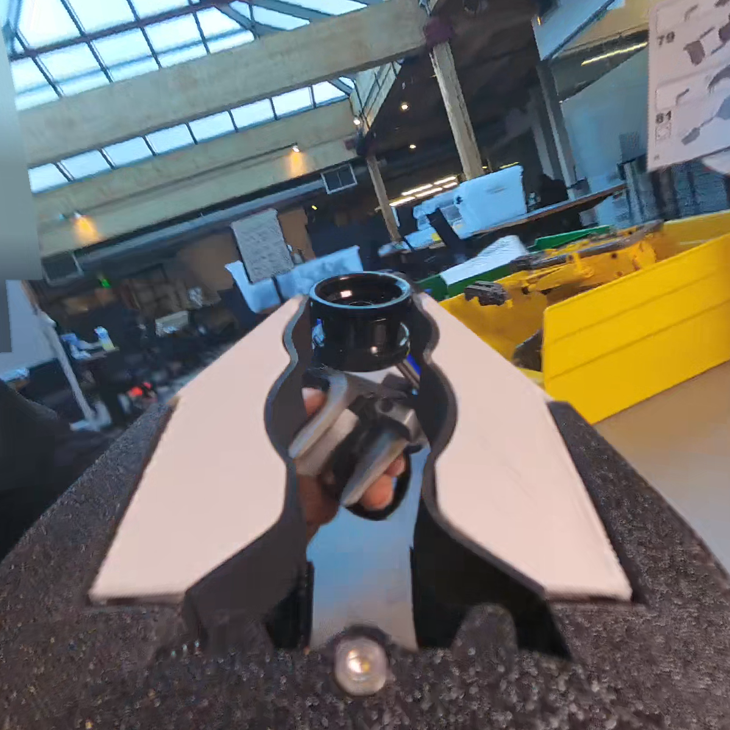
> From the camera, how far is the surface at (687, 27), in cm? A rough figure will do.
37 centimetres
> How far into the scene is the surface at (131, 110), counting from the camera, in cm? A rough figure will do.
482 centimetres
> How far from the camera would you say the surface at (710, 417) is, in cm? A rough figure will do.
33 centimetres
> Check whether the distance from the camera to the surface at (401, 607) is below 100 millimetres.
no
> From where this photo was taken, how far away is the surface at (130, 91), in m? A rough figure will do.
4.79 metres
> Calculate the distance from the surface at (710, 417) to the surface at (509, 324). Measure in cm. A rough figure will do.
25 centimetres
